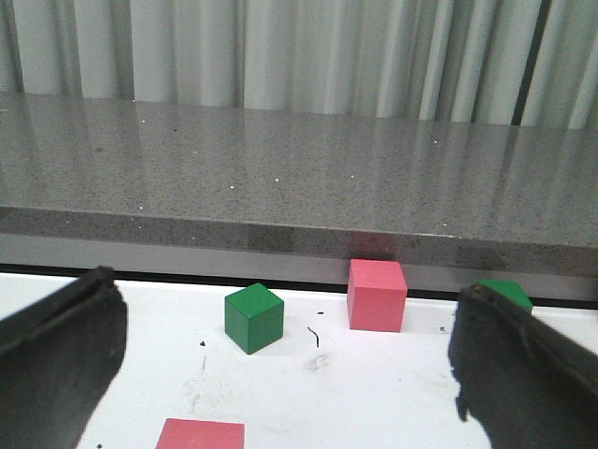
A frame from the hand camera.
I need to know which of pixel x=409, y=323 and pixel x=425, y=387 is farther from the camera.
Pixel x=409, y=323
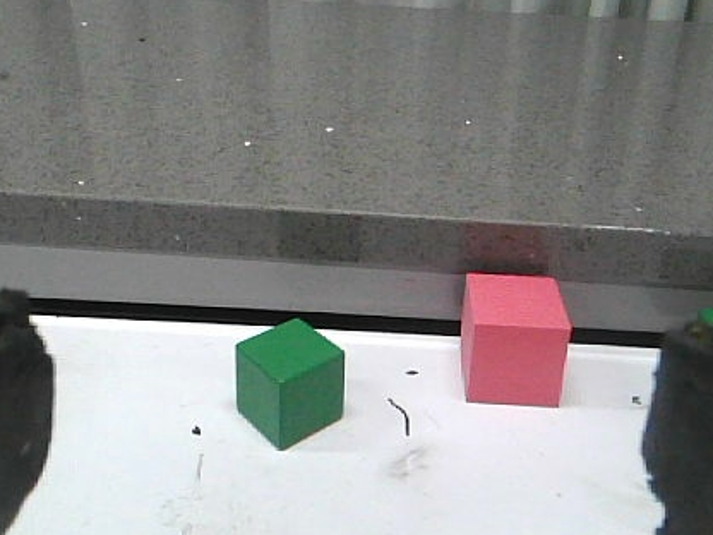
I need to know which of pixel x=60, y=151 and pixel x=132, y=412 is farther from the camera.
Pixel x=60, y=151
